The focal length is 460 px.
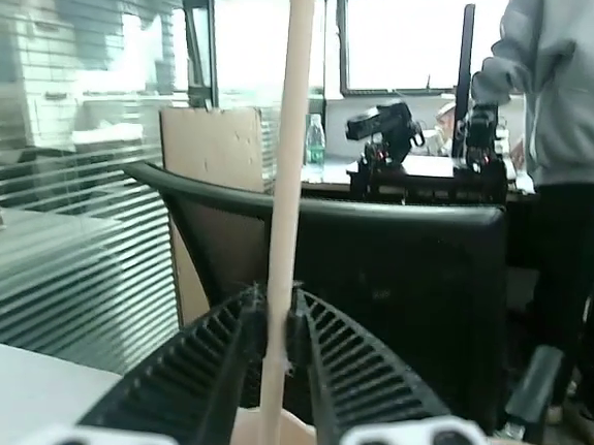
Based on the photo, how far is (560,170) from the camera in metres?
1.079

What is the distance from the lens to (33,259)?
2.887 ft

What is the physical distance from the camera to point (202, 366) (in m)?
0.097

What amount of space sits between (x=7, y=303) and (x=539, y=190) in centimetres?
117.0

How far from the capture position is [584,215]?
107.0 cm

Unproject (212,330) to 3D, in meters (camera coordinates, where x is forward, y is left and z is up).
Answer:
(0.109, 0.020, -0.025)

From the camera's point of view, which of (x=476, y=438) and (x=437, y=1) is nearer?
(x=476, y=438)

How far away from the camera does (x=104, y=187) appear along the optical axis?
3.411ft

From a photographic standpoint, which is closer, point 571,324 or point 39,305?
point 39,305

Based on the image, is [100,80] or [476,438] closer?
[476,438]

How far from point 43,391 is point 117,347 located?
670 millimetres

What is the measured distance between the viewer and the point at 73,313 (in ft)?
3.162

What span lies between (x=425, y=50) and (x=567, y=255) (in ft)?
5.557

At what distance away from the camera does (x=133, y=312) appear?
1117 millimetres

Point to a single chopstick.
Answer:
(294,137)

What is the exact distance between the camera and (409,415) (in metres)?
0.082

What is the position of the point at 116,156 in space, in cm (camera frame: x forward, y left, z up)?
(107.6, 41.5, 15.1)

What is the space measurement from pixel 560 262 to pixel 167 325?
39.33 inches
